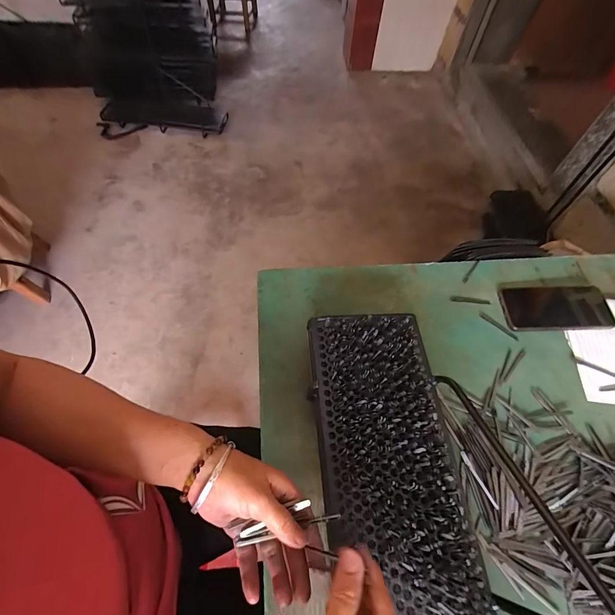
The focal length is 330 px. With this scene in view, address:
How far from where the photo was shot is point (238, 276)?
131.2 cm

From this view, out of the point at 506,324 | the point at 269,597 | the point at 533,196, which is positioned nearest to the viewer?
the point at 269,597

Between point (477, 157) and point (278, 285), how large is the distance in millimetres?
1530

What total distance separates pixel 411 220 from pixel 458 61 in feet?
3.510

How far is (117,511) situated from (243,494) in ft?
0.465

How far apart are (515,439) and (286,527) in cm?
32.9

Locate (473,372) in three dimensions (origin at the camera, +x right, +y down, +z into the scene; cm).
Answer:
(24.2, 9.4, 48.7)

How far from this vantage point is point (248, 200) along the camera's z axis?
150.1cm

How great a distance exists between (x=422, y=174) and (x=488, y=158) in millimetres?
304

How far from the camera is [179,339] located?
1.162 meters

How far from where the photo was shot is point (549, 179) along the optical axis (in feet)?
4.263

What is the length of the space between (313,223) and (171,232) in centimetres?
61.7

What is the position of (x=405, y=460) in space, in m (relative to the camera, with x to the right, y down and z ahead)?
(0.103, 0.161, 0.352)

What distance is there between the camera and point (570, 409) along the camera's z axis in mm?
463

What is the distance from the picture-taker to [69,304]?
1.214 metres

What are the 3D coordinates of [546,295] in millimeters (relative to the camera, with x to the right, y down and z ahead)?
(893, -44, 1244)

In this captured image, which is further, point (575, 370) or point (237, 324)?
point (237, 324)

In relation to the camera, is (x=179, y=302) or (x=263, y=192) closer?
(x=179, y=302)

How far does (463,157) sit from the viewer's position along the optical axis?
1.618 meters

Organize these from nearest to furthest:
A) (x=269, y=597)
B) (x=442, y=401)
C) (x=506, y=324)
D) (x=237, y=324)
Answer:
(x=269, y=597) < (x=442, y=401) < (x=506, y=324) < (x=237, y=324)

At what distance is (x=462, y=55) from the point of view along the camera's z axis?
1.805m

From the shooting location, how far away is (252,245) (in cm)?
137.7
